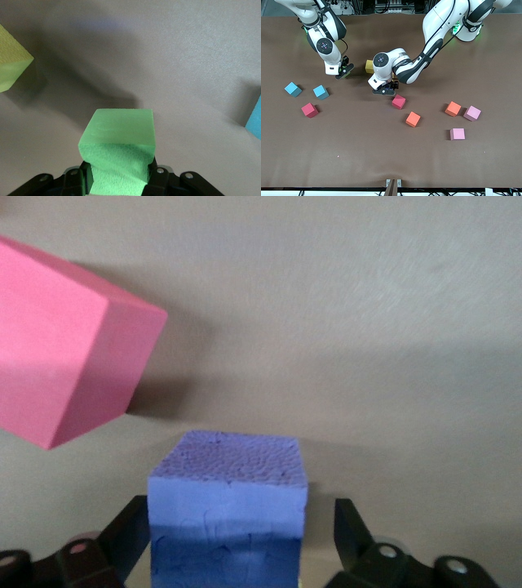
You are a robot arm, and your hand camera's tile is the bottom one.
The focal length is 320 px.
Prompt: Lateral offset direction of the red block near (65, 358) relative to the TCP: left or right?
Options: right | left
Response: left

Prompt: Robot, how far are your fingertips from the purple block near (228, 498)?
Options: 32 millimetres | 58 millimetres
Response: 58 millimetres

